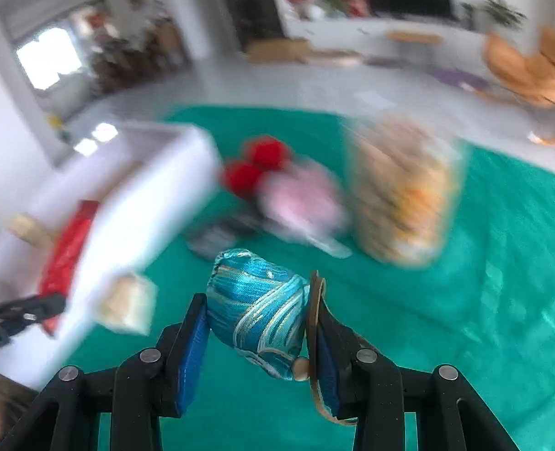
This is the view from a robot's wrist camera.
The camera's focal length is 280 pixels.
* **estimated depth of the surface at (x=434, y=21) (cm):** 175
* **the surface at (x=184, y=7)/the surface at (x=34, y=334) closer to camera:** surface at (x=34, y=334)
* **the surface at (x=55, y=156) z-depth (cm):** 245
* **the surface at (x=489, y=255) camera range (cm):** 28
